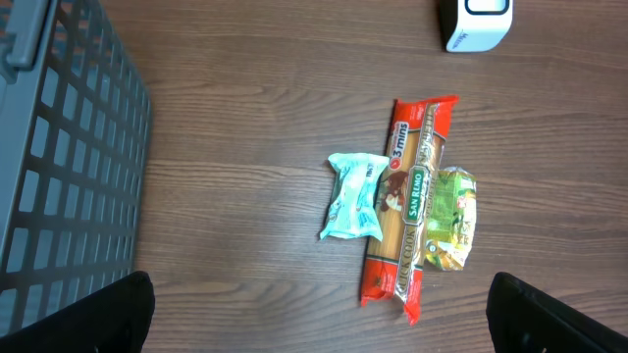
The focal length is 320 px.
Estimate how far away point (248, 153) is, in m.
0.462
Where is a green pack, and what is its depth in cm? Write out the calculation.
Location: (351, 217)
Opposite edges: (351, 237), (358, 153)
Apparent span = √((358 - 351)² + (237 - 153)²) = 84 px
True span ≈ 11.6 cm
Depth = focal length × true span / apparent span = 320 × 11.6 / 84 = 44.2 cm
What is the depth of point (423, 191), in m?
0.414
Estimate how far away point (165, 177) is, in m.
0.444
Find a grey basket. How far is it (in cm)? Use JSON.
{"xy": [77, 121], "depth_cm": 25.8}
